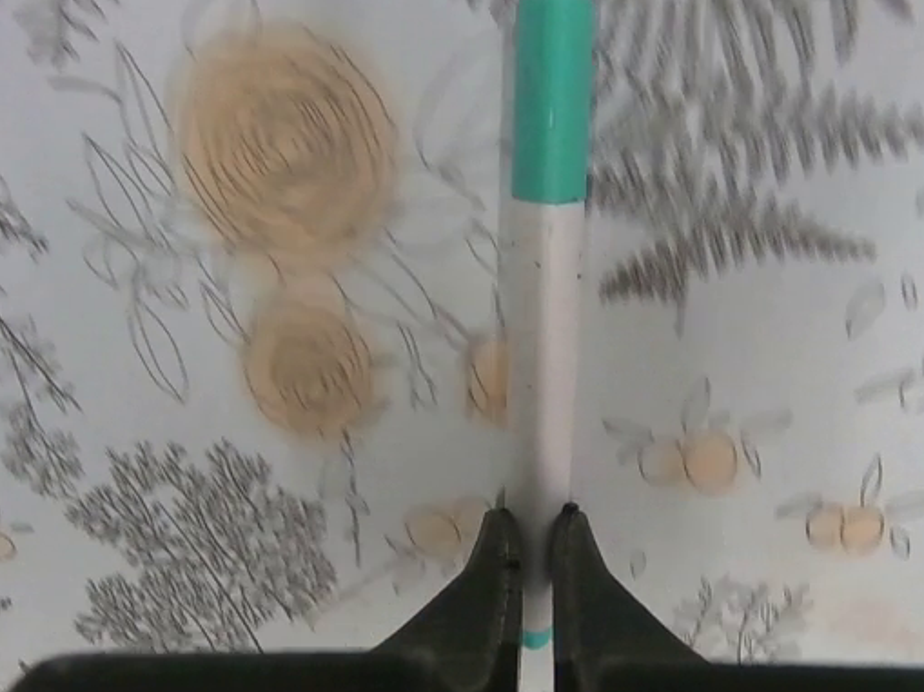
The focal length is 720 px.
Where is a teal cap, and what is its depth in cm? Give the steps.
Location: (554, 20)
Endpoints: (514, 96), (590, 99)
Size in the image = sqrt((590 - 514)^2 + (99 - 96)^2) = 76 px
Real size ≈ 1.2 cm
Depth = focal length * real size / size in the image = 720 * 1.2 / 76 = 11.4 cm
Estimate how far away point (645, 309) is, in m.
0.13
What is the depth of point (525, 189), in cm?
12.1
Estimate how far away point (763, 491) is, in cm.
14.7
